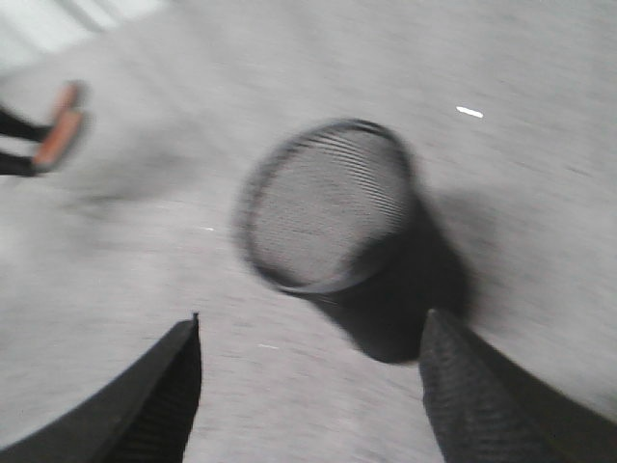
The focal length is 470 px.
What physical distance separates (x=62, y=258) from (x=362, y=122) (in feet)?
1.27

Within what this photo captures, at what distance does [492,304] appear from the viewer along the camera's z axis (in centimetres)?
24.6

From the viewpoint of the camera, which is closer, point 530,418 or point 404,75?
point 530,418

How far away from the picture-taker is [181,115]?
52.2 centimetres

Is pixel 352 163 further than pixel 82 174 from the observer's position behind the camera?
No

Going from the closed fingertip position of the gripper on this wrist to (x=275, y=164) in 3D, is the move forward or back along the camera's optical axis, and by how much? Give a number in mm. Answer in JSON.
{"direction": "forward", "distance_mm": 120}

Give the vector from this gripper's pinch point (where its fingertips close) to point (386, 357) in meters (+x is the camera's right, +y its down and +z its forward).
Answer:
(0.038, 0.040, 0.132)

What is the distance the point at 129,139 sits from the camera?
55.1 centimetres

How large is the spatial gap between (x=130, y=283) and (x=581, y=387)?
0.34 metres

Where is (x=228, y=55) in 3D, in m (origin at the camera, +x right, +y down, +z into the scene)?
(-0.097, -0.190, 0.545)

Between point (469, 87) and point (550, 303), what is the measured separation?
17.2 cm

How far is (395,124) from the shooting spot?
13.99 inches

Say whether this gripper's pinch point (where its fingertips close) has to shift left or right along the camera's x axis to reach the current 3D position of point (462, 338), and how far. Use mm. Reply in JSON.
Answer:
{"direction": "right", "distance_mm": 30}

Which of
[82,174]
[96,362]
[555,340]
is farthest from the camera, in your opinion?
[82,174]

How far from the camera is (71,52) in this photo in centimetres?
81.7

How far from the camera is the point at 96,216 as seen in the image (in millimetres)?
493

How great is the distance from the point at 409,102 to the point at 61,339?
352mm

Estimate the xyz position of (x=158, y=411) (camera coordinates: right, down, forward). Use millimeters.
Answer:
(-27, 33, 84)

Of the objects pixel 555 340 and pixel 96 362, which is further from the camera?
pixel 96 362

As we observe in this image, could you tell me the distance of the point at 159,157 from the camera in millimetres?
496

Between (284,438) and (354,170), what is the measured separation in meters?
0.15

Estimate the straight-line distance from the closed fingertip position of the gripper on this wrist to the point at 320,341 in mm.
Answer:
171

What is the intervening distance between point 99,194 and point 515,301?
43.8 centimetres

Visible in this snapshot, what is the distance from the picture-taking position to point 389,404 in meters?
0.24

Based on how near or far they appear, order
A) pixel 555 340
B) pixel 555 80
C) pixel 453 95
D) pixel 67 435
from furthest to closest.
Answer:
pixel 453 95 > pixel 555 80 > pixel 555 340 > pixel 67 435

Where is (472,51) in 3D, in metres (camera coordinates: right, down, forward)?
(0.120, -0.127, 0.356)

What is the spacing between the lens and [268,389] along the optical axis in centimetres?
28.4
